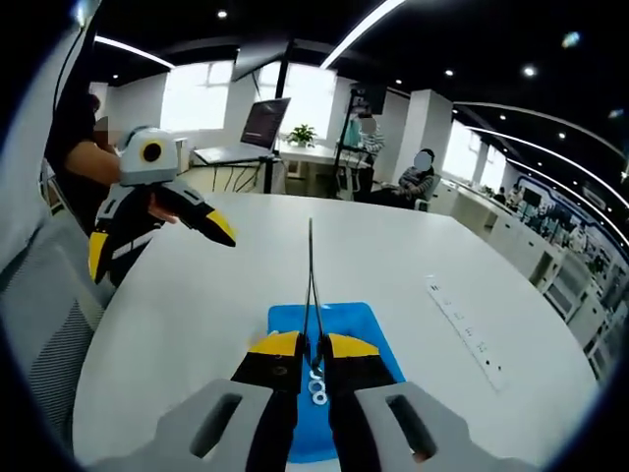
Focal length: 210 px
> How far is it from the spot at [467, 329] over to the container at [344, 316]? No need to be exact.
25 centimetres
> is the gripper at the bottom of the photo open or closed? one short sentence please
the gripper is closed, or nearly so, around a thin metal tool.
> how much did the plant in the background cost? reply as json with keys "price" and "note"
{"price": null, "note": "can't tell the price from a photo"}
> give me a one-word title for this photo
robotics
